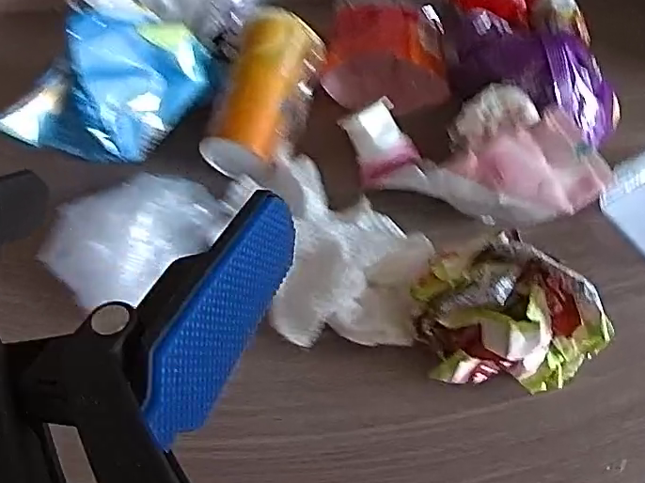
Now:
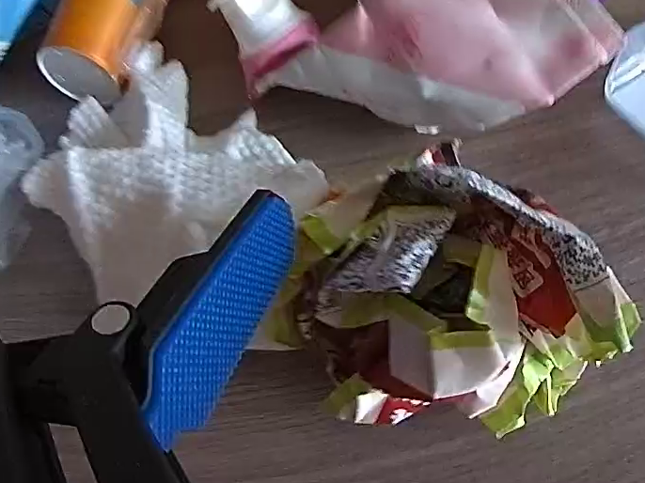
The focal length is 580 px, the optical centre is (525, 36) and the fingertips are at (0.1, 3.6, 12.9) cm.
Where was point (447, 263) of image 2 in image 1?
[516, 293]
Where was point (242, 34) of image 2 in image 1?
[362, 146]
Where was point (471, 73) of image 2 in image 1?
[529, 193]
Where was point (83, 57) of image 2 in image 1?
[244, 148]
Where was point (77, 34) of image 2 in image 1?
[239, 131]
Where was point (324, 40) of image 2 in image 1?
[436, 163]
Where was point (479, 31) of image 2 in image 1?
[535, 169]
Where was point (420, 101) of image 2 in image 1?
[496, 205]
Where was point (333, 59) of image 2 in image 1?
[447, 177]
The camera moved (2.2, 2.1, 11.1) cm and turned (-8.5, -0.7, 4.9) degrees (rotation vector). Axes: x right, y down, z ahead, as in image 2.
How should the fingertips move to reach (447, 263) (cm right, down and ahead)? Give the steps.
In image 1: (516, 293)
Lens distortion: large, but it mostly cancels out here
Corrected for the turn = (516, 293) rotated by (8.5, 0.7, -4.9) degrees = (541, 195)
Shift in x = 541 − 447 = 94 px
Pixels from centre = 541 − 525 = 16 px
Depth = (focal length × move right − pixels from centre × move ahead) / shift = (580 × 2.2 − 16 × 11.1) / 94 = (1276 − 177.6) / 94 = 1098.4 / 94 = 11.7 cm
Right of the camera ≈ -1.7 cm
Down from the camera ≈ 4.9 cm
From the fingertips = (right, down, depth) − fingertips = (-1.7, 4.9, 11.7) − (0.1, 3.6, 12.9) = (-1.8, 1.3, -1.2) cm
Between the fingers? yes
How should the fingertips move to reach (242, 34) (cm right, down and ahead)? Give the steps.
In image 1: (362, 146)
Lens distortion: too large to triangulate
Depth by eye ≈ 18.4 cm
Right of the camera ≈ -9.8 cm
Down from the camera ≈ -0.1 cm
From the fingertips = (right, down, depth) − fingertips = (-9.8, -0.1, 18.4) − (0.1, 3.6, 12.9) = (-9.9, -3.7, 5.5) cm
Between the fingers? no
